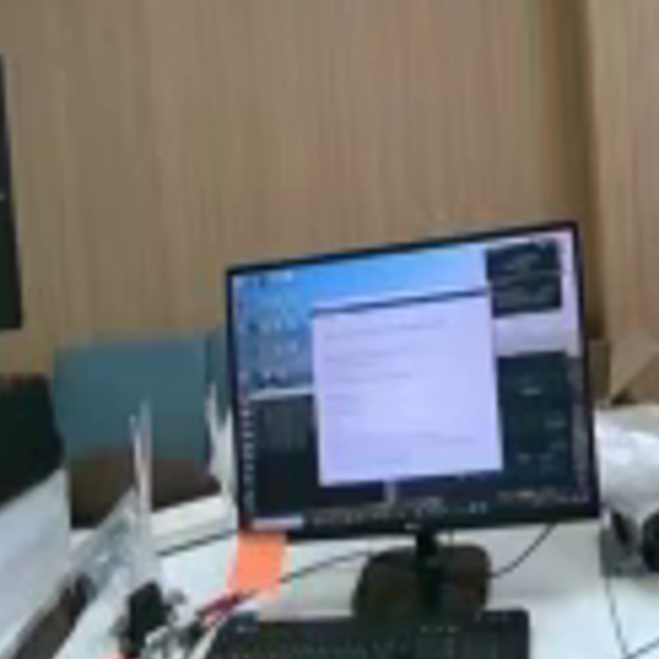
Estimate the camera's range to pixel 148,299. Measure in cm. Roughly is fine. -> Roughly 278 centimeters.
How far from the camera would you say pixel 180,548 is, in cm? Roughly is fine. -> Roughly 141 centimeters.
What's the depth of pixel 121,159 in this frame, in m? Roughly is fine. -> Roughly 2.73 meters.
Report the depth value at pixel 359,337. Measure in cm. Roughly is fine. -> Roughly 111 centimeters.
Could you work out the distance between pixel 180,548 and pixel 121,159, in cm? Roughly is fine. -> Roughly 159 centimeters.
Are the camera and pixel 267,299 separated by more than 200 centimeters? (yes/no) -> No.
